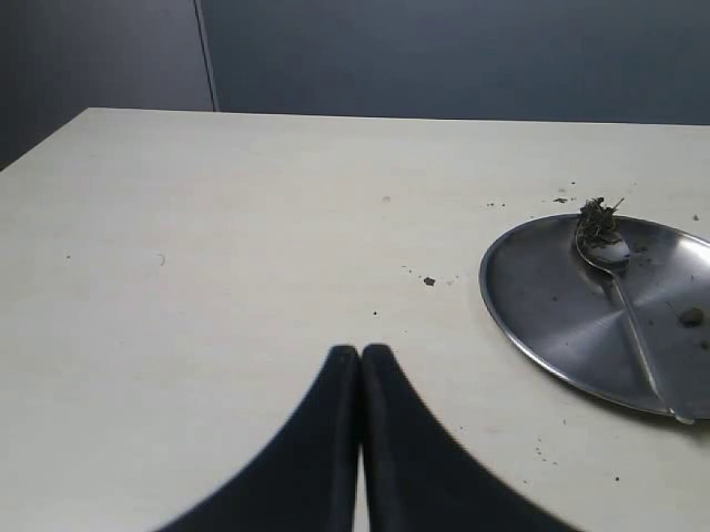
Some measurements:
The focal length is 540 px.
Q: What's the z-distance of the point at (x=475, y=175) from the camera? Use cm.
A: 55.1 cm
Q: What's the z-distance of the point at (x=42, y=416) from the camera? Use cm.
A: 31.6 cm
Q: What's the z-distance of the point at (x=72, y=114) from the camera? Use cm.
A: 104.2 cm
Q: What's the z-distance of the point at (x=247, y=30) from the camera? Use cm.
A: 93.6 cm
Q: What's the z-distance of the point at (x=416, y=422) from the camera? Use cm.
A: 8.4 cm
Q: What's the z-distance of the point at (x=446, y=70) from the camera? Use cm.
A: 90.6 cm
